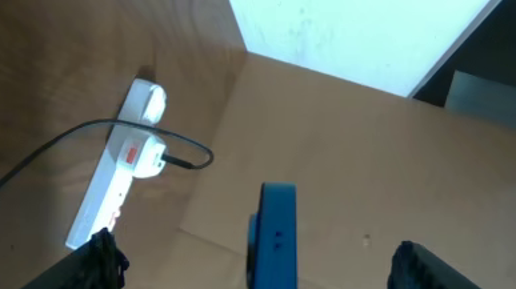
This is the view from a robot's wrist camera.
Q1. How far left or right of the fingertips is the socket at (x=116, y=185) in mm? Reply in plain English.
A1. Approximately 163 millimetres left.

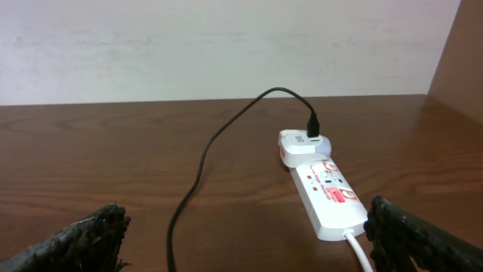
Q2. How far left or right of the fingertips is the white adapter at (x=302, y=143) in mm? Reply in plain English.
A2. Approximately 86 millimetres right.

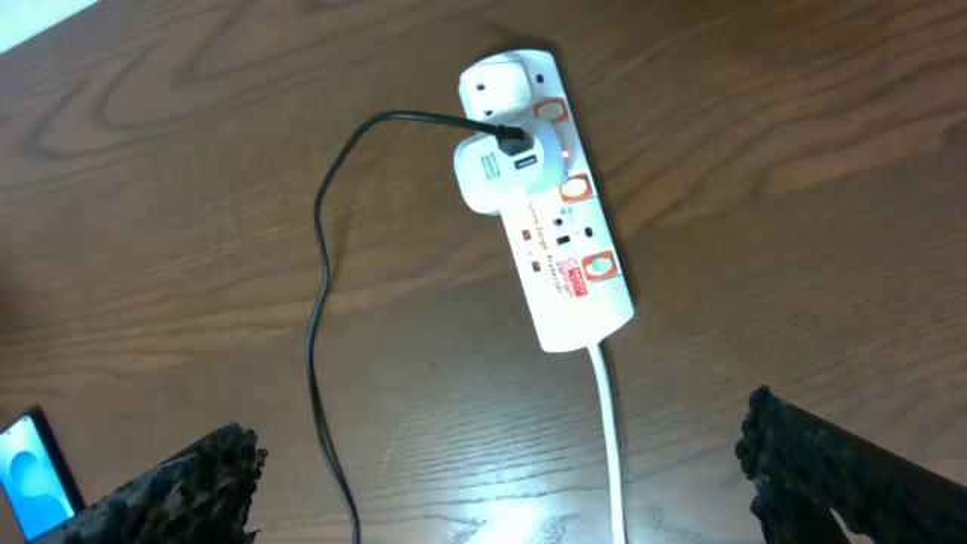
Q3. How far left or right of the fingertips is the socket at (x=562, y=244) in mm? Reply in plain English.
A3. Approximately 54 millimetres right.

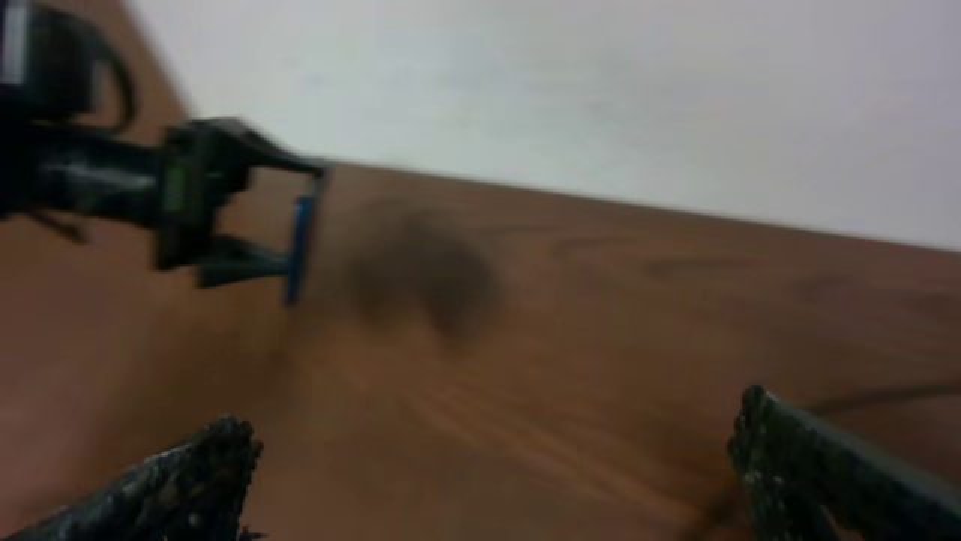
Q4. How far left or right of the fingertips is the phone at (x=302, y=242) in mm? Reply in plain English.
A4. Approximately 110 millimetres left.

